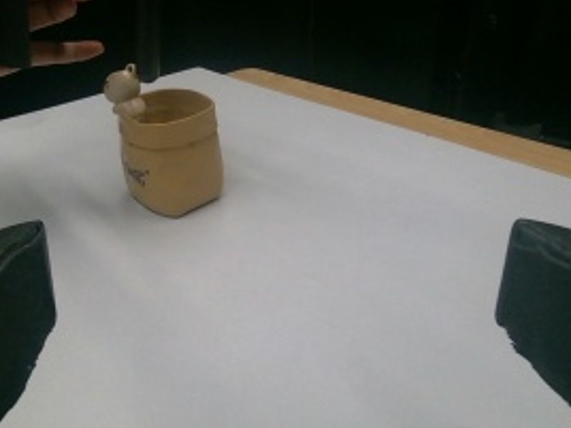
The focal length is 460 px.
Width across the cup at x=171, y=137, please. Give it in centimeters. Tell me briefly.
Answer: The span of the cup at x=171, y=137 from edge to edge is 7.5 centimeters.
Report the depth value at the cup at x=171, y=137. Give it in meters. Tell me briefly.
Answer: The distance between the lens and the cup at x=171, y=137 is 0.322 meters.
